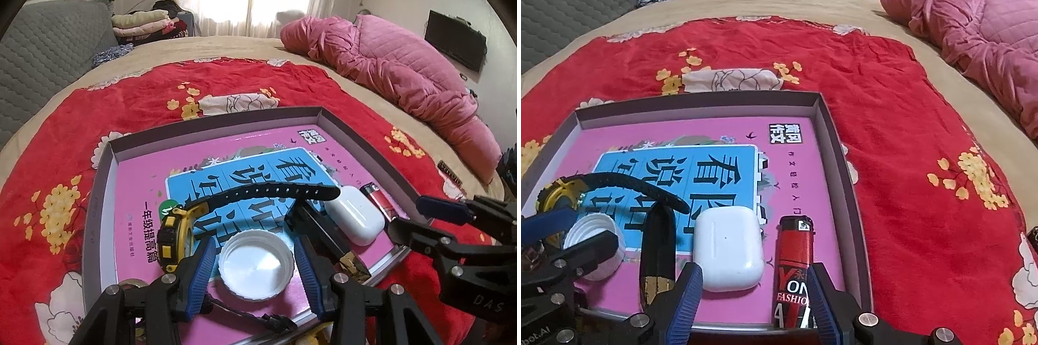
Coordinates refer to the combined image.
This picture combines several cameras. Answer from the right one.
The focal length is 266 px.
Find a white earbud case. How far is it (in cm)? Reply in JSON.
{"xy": [730, 250], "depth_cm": 15.5}
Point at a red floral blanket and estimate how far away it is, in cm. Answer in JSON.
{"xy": [911, 121], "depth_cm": 28.6}
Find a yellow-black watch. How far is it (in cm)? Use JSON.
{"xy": [560, 198], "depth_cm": 16.9}
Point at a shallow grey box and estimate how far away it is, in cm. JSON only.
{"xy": [697, 100], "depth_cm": 26.3}
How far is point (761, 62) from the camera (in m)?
0.362
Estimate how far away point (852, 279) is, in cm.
14.9
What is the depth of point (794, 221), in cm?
17.7
